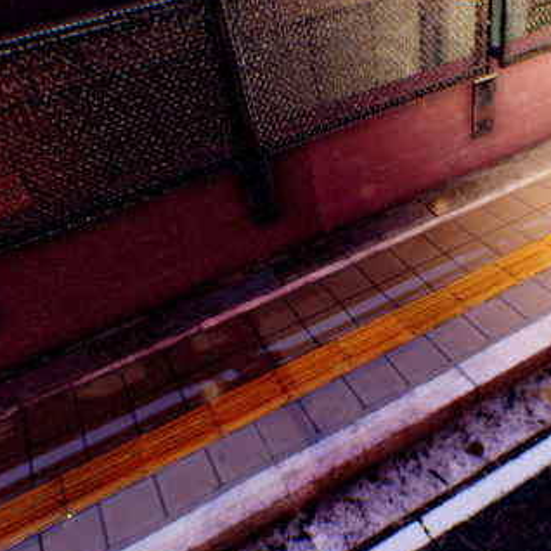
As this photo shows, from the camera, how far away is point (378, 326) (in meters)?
4.13

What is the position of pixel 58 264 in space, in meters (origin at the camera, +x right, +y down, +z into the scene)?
(-1.55, -0.07, 4.27)

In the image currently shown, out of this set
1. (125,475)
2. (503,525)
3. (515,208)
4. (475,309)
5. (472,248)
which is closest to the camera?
(503,525)

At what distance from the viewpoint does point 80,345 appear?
461cm

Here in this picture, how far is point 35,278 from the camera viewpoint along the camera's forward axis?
4257mm

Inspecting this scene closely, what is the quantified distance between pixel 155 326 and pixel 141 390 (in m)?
0.63

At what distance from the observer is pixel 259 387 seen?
155 inches

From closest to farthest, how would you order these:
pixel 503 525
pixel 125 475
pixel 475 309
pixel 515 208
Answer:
pixel 503 525 < pixel 125 475 < pixel 475 309 < pixel 515 208

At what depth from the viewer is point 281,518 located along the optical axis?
3342 millimetres

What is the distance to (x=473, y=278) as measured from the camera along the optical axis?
4315 mm

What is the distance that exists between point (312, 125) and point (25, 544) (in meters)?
3.57

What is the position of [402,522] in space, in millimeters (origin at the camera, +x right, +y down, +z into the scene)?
(761, 1463, 3171)

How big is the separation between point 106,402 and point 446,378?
241 cm

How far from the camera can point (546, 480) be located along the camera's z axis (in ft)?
10.3

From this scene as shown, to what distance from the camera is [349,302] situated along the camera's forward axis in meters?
4.41

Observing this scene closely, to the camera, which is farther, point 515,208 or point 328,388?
point 515,208

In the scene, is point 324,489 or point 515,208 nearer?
point 324,489

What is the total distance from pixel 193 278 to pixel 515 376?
8.80 ft

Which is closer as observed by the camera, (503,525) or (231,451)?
(503,525)

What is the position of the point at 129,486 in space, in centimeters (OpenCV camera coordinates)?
(-88, 132, 355)

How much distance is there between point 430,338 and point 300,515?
59.6 inches

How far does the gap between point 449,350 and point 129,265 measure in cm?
253

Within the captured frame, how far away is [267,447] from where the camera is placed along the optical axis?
3.54 m
